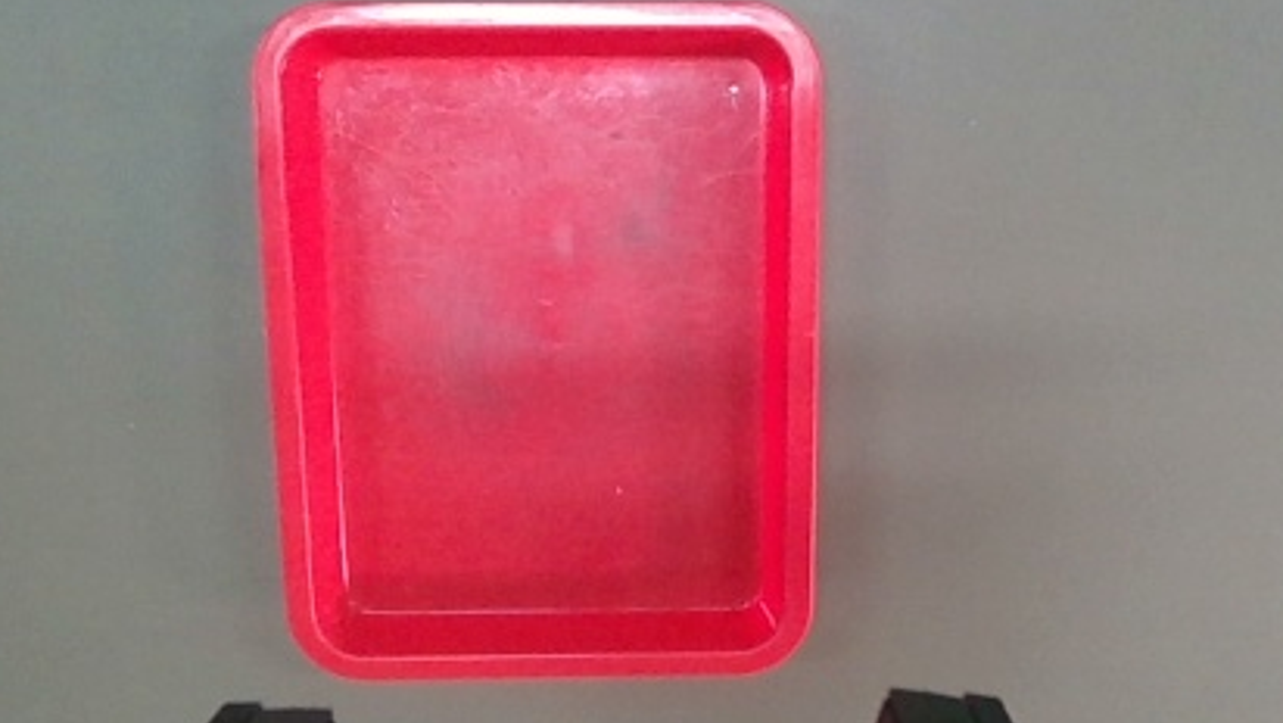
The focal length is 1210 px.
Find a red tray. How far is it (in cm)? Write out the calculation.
Pixel: (540, 213)
Endpoints: (537, 4), (537, 674)
Size in pixels = 674 - 4 = 670 px
True size ~ 32.9 cm
Depth = focal length * true size / size in pixels = 1210 * 32.9 / 670 = 59.4 cm
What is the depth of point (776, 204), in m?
0.59
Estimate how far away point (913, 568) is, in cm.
63.5
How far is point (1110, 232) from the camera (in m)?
0.61
